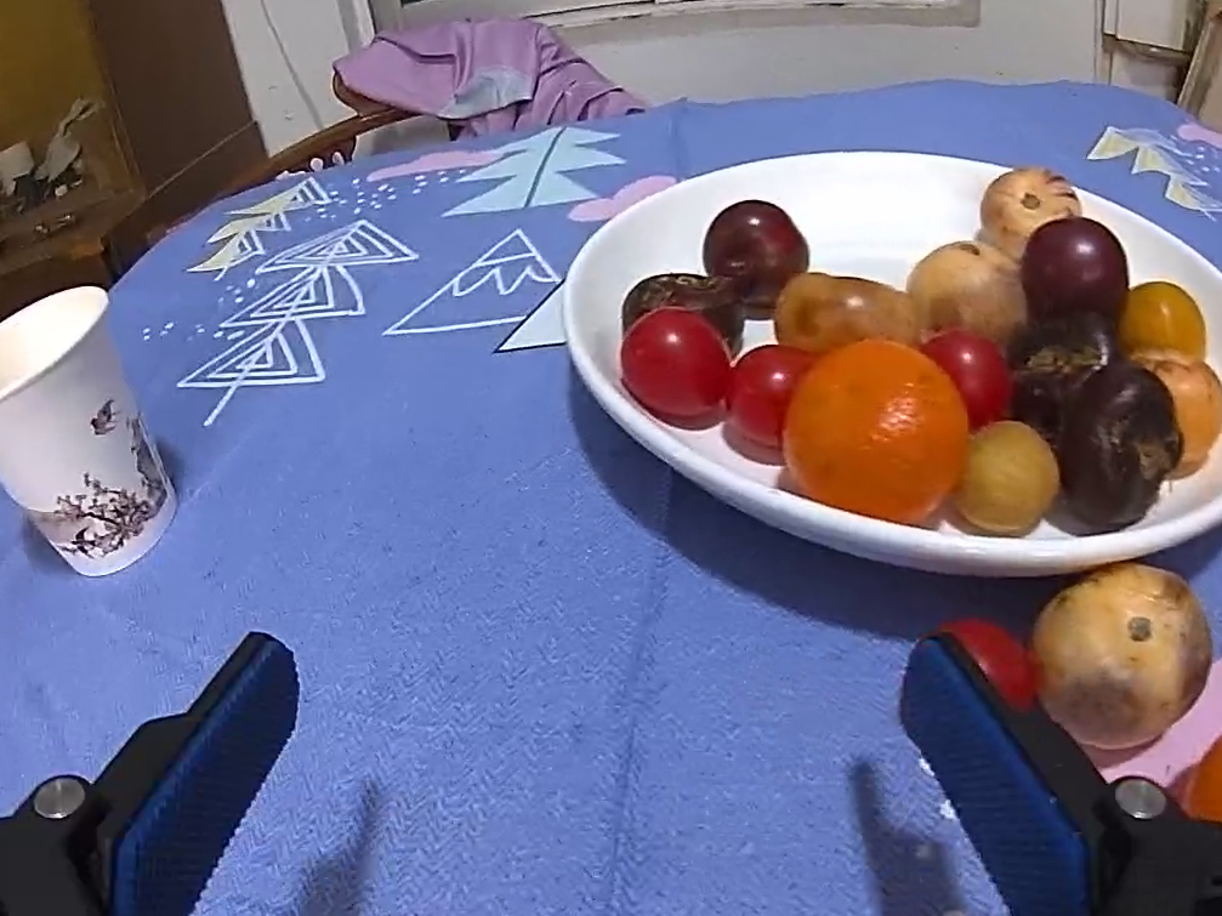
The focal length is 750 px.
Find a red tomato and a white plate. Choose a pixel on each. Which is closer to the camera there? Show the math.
Red tomato: pixel (768, 376), depth ≈ 19.9 cm
White plate: pixel (869, 212), depth ≈ 31.8 cm
Compare the depths: 19.9 < 31.8
Answer: red tomato
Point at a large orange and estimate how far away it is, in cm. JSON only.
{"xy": [876, 426], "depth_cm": 16.0}
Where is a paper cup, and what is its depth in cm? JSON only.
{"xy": [40, 398], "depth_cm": 17.8}
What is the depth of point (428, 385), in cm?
28.4
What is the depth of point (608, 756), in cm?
15.5
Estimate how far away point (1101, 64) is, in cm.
112.9
